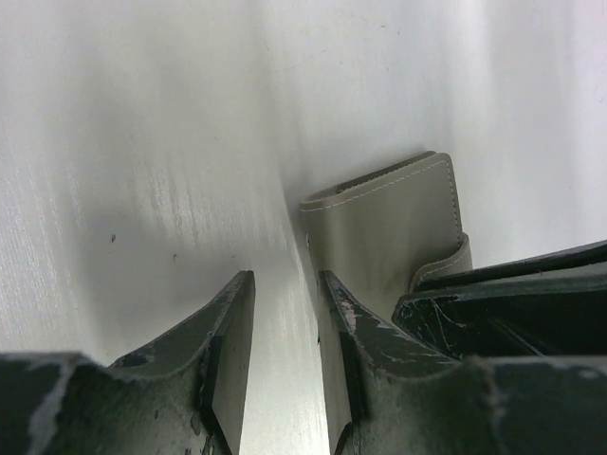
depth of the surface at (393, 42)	17.8 centimeters
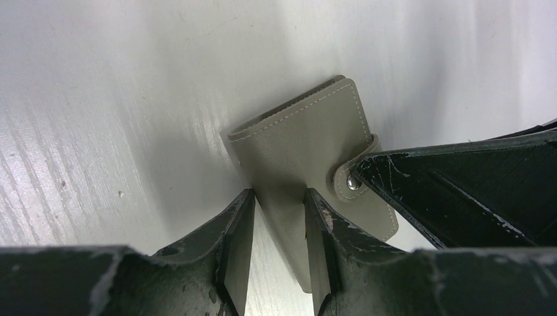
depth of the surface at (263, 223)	15.8 centimeters
